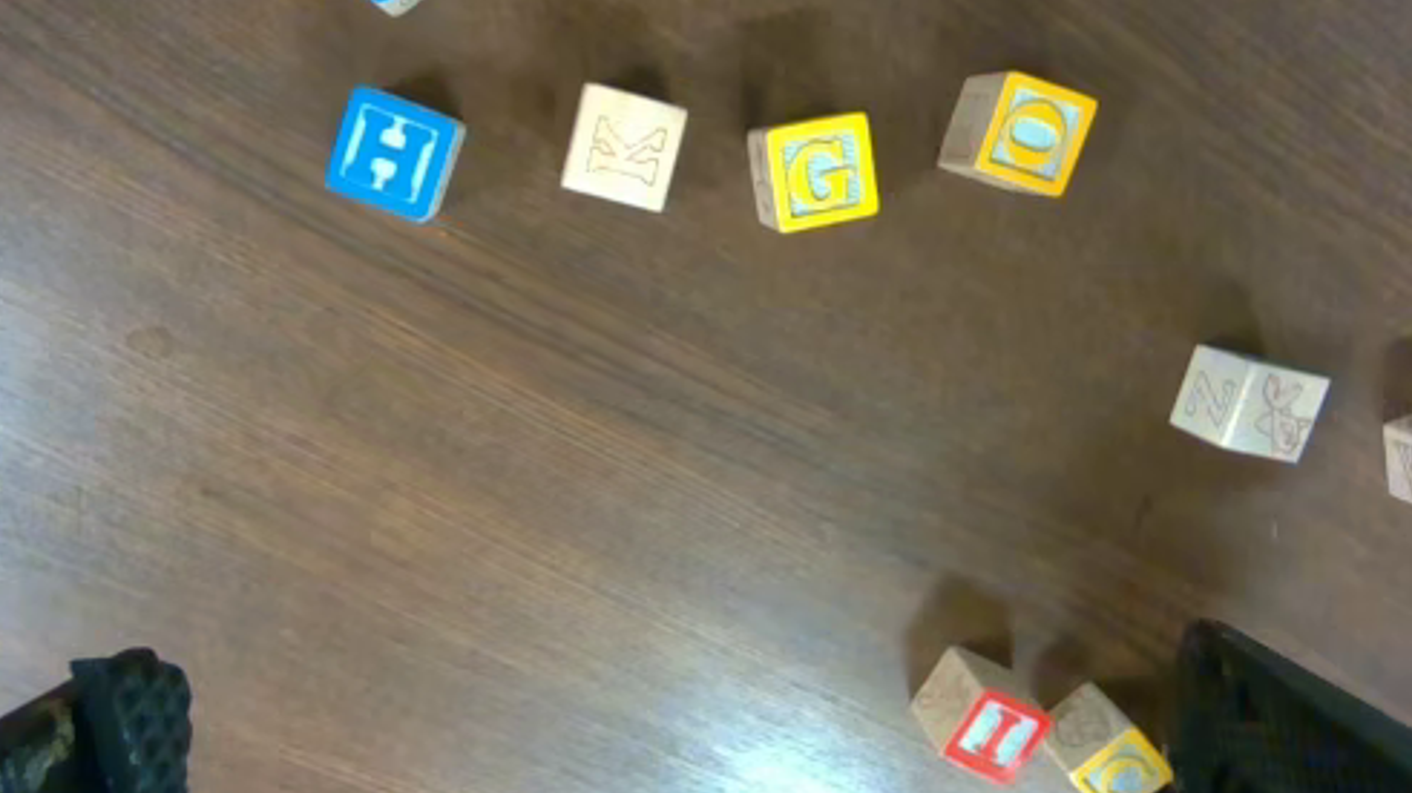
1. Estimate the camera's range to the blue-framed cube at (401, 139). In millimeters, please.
Around 262 millimeters.
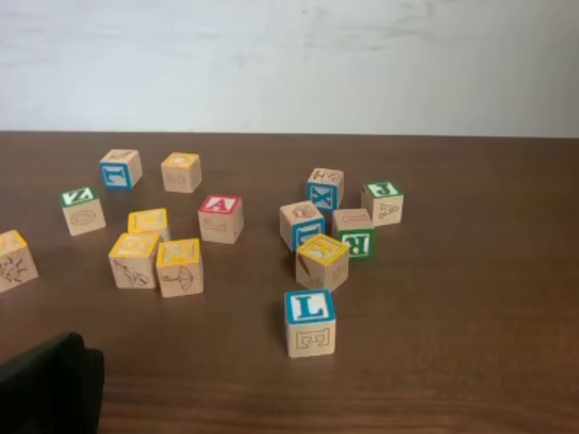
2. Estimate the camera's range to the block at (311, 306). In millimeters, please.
Around 304 millimeters.
